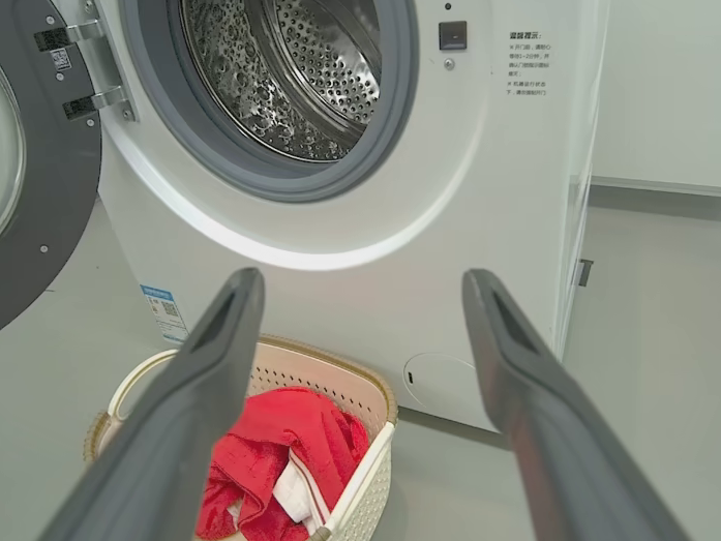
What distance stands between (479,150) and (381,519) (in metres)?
0.392

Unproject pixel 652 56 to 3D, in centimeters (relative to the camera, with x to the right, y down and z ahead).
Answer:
(47.8, -35.0, 81.3)

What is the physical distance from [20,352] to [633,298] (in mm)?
1002

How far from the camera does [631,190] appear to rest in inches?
41.48

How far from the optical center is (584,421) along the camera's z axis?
0.072m

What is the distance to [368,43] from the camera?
0.726 m

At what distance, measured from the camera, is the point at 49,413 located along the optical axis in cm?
72.3

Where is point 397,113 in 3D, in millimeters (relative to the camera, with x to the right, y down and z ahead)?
(32, -134, 425)

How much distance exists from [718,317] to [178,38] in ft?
2.668

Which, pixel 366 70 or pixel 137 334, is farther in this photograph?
pixel 137 334

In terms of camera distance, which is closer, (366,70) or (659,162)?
(366,70)

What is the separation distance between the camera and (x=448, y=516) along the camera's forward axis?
0.544 metres

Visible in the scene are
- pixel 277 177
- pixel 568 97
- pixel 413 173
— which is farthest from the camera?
pixel 277 177

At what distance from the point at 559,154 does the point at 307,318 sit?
1.116ft

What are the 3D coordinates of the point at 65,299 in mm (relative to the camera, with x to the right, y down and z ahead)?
(-564, 56, 955)

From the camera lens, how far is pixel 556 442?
70mm

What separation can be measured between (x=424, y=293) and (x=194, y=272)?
308mm

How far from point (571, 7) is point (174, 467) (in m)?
0.360

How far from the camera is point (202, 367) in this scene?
0.078 metres

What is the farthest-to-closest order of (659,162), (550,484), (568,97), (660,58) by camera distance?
(659,162) > (660,58) > (568,97) > (550,484)

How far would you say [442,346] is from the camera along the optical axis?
54.3 cm

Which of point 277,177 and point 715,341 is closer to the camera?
point 277,177

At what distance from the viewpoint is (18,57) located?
0.446 metres
